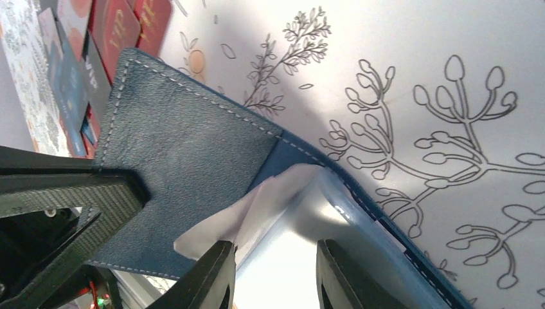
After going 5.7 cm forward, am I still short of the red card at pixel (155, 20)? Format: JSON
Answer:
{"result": true}
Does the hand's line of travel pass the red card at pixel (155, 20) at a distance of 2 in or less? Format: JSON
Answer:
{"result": false}
